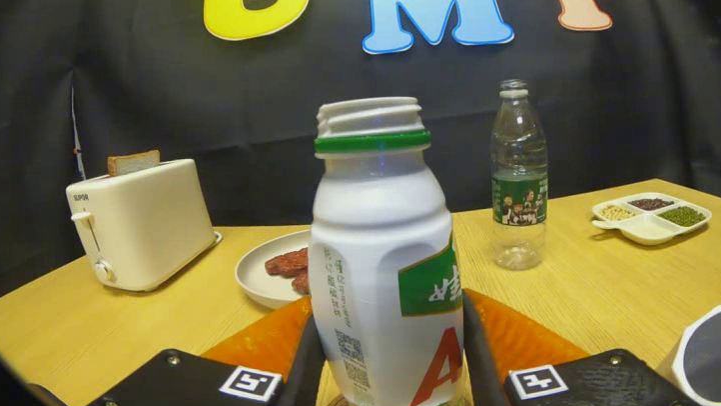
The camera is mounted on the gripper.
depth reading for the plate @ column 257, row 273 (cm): 31
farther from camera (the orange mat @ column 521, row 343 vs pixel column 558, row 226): pixel column 558, row 226
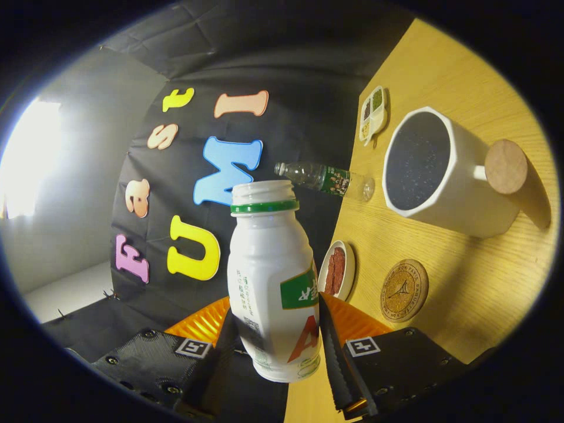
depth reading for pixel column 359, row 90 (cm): 67
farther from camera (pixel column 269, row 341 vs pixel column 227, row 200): pixel column 227, row 200
